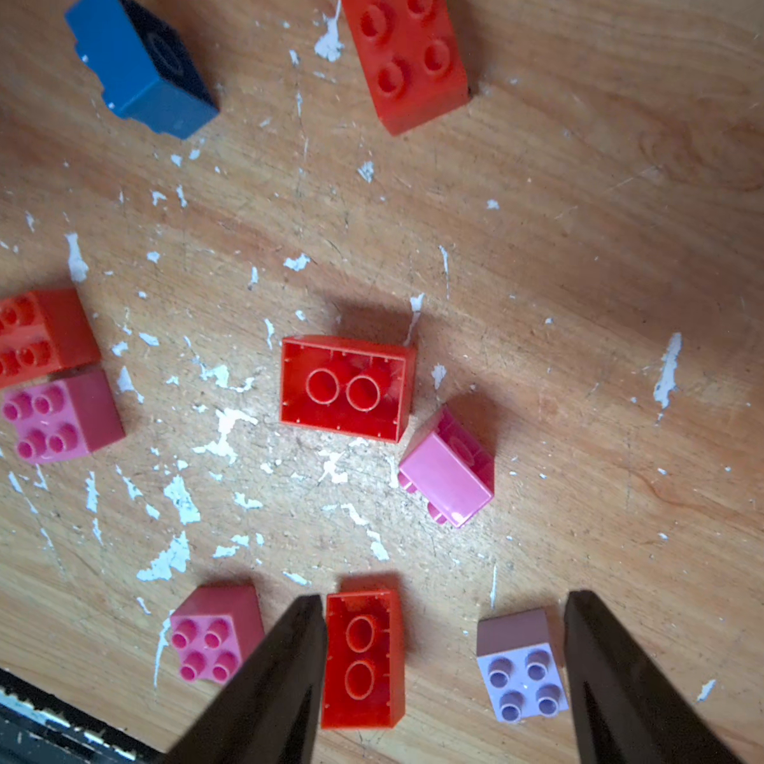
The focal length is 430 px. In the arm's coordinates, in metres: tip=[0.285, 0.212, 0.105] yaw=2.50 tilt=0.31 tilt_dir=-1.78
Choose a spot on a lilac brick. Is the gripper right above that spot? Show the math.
Lilac brick: at (518, 666)
Going straight down, the gripper lands at: (468, 491)
Gap right in the picture ≈ 0.021 m
Gap up in the picture ≈ -0.080 m
Picture right, in the arm's axes = (cos(yaw), sin(yaw)) = (cos(2.50), sin(2.50)) = (-0.801, 0.598)
Picture up, in the arm's axes = (-sin(yaw), cos(yaw)) = (-0.598, -0.801)
Move = gap right × picture right + gap up × picture up = 0.021 × (-0.801, 0.598) + (-0.080) × (-0.598, -0.801) = (0.031, 0.077) m
Target = tip + move = (0.285, 0.212) + (0.031, 0.077) = (0.316, 0.289) m
Distance to move = √(0.031² + 0.077²) = 0.083 m
Lined up (within 0.02 m)? 0.083 ≥ 0.02, so no
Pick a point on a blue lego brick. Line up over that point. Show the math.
Blue lego brick: at (128, 46)
Going straight down, the gripper lands at: (468, 491)
Gap right in the picture ≈ -0.114 m
Gap up in the picture ≈ 0.138 m
Picture right, in the arm's axes = (cos(yaw), sin(yaw)) = (cos(2.50), sin(2.50)) = (-0.801, 0.598)
Picture up, in the arm's axes = (-sin(yaw), cos(yaw)) = (-0.598, -0.801)
Move = gap right × picture right + gap up × picture up = -0.114 × (-0.801, 0.598) + 0.138 × (-0.598, -0.801) = (0.009, -0.179) m
Target = tip + move = (0.285, 0.212) + (0.009, -0.179) = (0.294, 0.033) m
Distance to move = √(0.009² + (-0.179)²) = 0.179 m
Lined up already (within 0.02 m)? 0.179 ≥ 0.02, so no
